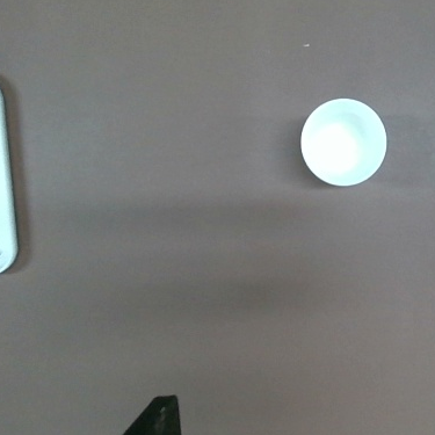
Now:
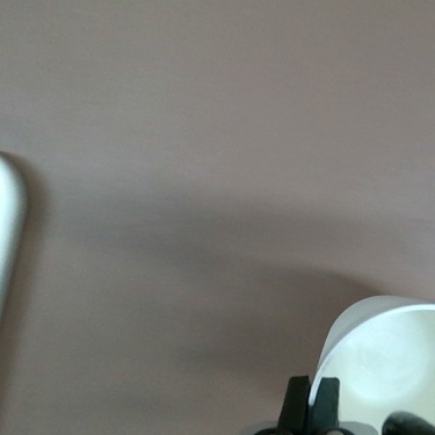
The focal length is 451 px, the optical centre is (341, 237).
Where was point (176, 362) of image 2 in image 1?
[112, 162]
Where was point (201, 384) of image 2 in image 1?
[128, 171]
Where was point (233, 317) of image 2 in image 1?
[135, 131]
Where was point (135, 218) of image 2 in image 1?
[67, 90]
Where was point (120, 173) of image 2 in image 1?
[51, 67]
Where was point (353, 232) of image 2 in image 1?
[184, 70]
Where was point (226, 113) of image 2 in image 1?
[99, 19]
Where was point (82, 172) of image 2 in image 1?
[30, 71]
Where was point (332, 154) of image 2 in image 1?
[162, 30]
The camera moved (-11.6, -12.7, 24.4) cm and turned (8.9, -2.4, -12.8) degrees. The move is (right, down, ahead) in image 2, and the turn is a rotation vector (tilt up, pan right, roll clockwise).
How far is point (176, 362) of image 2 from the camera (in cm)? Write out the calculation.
In image 1: (112, 162)
Lens distortion: small
With the camera's turn undone = (112, 162) rotated by (-8.9, 2.4, 12.8) degrees = (153, 188)
Disparity in y = 188 - 362 = -174 px
Pixels from centre = 188 - 237 = -49 px
Depth = (focal length * move down - pixels from centre * move ahead) / disparity = (451 * (-12.7) - (-49) * 24.4) / (-174) = (-5727.7 - (-1195.6)) / (-174) = -4532.1 / (-174) = 26.0 cm
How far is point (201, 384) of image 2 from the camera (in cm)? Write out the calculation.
In image 1: (128, 171)
Lens distortion: small
With the camera's turn undone = (128, 171) rotated by (-8.9, 2.4, 12.8) degrees = (166, 200)
Disparity in y = 200 - 384 = -184 px
Pixels from centre = 200 - 237 = -37 px
Depth = (focal length * move down - pixels from centre * move ahead) / disparity = (451 * (-12.7) - (-37) * 24.4) / (-184) = (-5727.7 - (-902.8)) / (-184) = -4824.9 / (-184) = 26.2 cm
